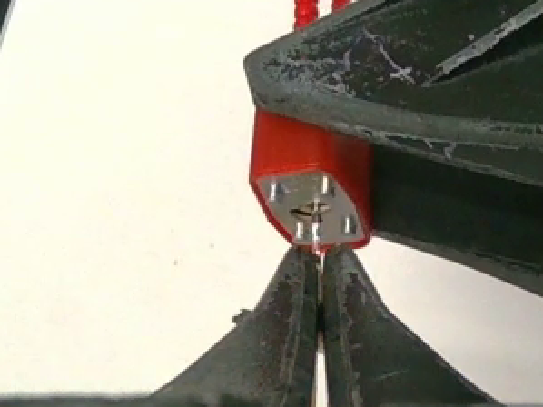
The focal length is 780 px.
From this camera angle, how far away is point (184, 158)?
16.83 inches

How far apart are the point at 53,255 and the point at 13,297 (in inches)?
1.06

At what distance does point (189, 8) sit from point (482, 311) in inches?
11.22

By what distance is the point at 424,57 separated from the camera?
5.37 inches

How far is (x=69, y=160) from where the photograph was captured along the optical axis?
15.71 inches

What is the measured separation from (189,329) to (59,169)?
0.367 feet

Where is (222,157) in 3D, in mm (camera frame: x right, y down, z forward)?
(-26, -26, 438)

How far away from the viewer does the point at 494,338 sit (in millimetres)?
544

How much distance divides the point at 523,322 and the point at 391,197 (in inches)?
16.83

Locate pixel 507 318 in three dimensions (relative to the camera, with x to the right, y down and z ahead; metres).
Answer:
(0.168, 0.081, 0.549)

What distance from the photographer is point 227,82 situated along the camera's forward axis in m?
0.44

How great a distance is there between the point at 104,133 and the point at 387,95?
0.29 m

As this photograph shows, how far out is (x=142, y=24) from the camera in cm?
41.2

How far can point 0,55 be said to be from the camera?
1.254ft

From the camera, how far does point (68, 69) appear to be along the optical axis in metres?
0.40

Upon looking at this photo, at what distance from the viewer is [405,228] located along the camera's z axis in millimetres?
164

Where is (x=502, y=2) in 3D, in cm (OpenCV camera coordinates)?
(4.2, -3.6, 13.7)

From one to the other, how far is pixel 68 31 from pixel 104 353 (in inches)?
6.48
